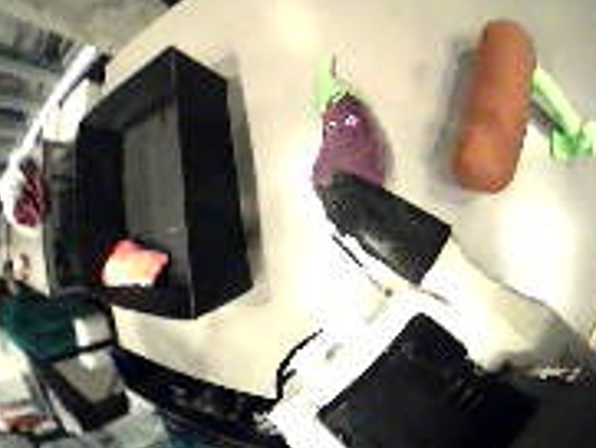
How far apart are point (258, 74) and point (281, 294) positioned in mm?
375

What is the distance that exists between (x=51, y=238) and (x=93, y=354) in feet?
3.947

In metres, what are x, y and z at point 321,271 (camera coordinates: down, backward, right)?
(0.071, -0.372, 0.034)

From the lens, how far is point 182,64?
292mm

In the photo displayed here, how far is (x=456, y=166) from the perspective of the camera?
242 millimetres

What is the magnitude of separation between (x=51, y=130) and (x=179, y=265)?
108.62 inches

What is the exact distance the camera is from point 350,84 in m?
0.323

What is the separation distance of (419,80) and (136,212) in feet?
2.066

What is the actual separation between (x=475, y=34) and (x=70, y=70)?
10.332ft

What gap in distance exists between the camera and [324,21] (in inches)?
12.65

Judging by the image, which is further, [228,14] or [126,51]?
[126,51]

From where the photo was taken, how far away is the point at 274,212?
1.282 ft

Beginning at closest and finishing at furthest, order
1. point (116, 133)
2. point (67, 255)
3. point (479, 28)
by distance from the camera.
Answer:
point (479, 28) < point (116, 133) < point (67, 255)

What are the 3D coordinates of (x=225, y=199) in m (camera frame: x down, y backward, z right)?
(-0.036, -0.372, -0.111)

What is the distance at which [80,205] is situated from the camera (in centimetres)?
43.5

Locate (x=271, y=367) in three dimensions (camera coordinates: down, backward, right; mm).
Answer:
(256, -418, -41)

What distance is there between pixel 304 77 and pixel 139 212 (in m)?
0.472

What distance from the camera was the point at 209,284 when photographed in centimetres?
31.8

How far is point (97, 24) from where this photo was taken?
79.6 centimetres

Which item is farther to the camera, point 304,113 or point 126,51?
point 126,51

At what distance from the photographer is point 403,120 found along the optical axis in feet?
1.001

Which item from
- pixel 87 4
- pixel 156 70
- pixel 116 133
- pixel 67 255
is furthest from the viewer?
pixel 67 255

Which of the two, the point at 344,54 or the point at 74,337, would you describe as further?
the point at 74,337
